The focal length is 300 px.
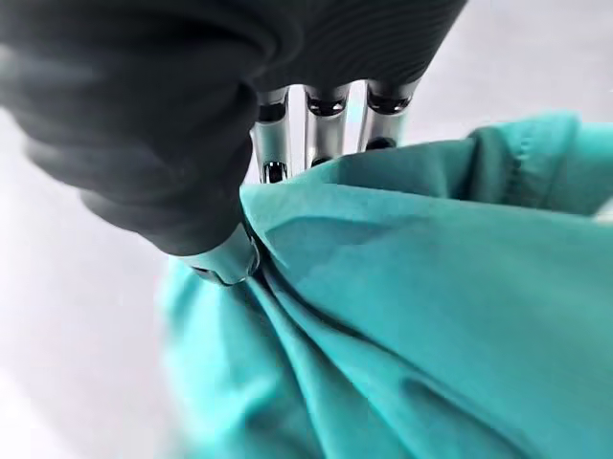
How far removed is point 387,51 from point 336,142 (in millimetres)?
60

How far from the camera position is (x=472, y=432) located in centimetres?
9.3

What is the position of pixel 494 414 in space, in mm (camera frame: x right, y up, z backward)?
(62, -52, -91)

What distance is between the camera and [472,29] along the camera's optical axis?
35.8 centimetres

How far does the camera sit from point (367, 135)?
0.398 ft

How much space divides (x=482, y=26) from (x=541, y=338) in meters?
0.418

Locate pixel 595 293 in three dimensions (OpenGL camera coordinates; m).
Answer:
(0.087, -0.014, -0.085)

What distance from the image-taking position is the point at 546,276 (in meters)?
0.091

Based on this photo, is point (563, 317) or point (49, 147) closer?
point (49, 147)

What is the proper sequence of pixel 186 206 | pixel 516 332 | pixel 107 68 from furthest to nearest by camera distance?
pixel 516 332 > pixel 186 206 > pixel 107 68

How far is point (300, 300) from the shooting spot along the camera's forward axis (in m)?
0.105

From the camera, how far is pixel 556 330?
0.086m

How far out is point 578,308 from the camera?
86 mm

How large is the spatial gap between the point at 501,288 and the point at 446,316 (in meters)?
0.018

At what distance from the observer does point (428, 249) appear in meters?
0.101

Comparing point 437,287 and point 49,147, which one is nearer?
point 49,147

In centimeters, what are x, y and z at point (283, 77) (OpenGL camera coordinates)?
(-0.2, 4.3, -7.8)

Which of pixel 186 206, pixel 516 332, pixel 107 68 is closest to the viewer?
pixel 107 68

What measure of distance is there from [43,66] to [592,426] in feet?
0.464

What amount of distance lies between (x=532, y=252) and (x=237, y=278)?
94mm

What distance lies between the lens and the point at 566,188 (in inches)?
5.00

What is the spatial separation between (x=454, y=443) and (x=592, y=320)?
2.13 inches

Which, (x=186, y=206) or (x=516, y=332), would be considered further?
(x=516, y=332)
